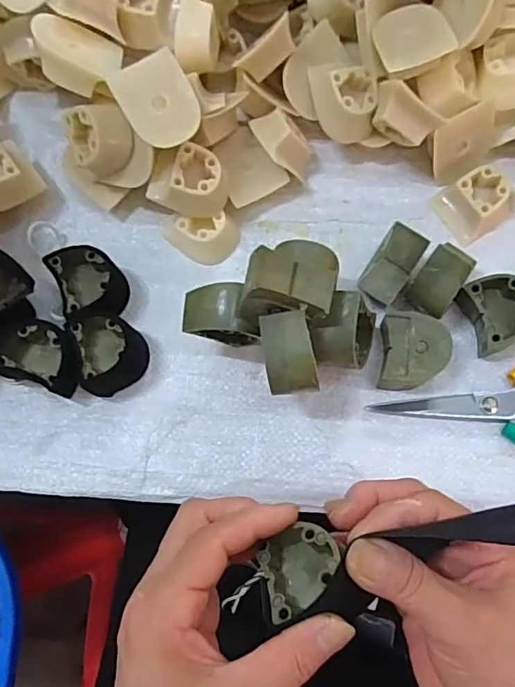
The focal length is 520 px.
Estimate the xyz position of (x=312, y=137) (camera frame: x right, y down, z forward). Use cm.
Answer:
(3.9, -13.7, 40.5)

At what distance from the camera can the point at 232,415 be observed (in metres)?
0.35

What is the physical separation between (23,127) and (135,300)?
15.5 centimetres

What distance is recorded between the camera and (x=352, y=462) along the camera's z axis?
0.33 metres

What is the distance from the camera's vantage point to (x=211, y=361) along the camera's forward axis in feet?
1.18

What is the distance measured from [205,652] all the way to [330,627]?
0.172ft

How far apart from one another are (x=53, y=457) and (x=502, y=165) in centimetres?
36.7

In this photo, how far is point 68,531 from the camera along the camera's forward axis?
2.476ft

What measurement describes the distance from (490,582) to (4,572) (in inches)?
13.54

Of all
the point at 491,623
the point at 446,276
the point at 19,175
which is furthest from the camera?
the point at 19,175

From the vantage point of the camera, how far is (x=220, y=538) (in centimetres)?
21.1

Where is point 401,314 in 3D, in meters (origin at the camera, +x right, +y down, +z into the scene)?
(0.091, -0.013, 0.341)

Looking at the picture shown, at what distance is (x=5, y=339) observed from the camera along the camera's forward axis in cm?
35.1

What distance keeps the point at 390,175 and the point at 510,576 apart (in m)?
0.28

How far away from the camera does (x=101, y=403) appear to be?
0.35 meters

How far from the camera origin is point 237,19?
416 millimetres

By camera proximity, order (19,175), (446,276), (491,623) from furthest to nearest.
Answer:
1. (19,175)
2. (446,276)
3. (491,623)

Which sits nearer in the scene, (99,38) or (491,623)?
(491,623)

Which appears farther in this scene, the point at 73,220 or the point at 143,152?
the point at 73,220

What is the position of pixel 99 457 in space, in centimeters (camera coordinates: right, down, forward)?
(-10.5, 7.9, 33.9)

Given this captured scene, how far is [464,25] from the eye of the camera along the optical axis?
344mm

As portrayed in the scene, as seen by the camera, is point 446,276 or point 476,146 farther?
point 476,146

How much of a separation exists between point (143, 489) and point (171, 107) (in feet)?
0.76
